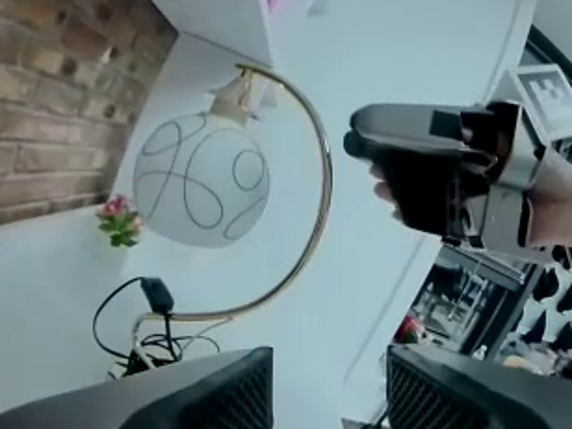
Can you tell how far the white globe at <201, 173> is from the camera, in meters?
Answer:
Around 0.206 meters.
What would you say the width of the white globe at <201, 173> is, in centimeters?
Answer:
I'd say 11.5 centimeters.
